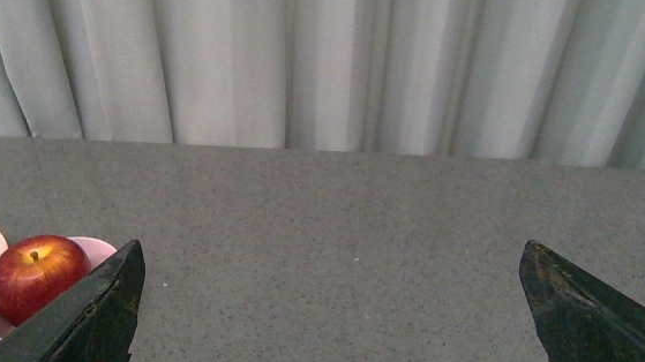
- How much does the wrist need to advance for the fingertips to be even with the apple at column 35, row 270? (Unit: inches)
- 7.9 in
- Measure the sideways offset of the apple at column 35, row 270 from the jaws. (Unit: inches)
- 8.5 in to the left
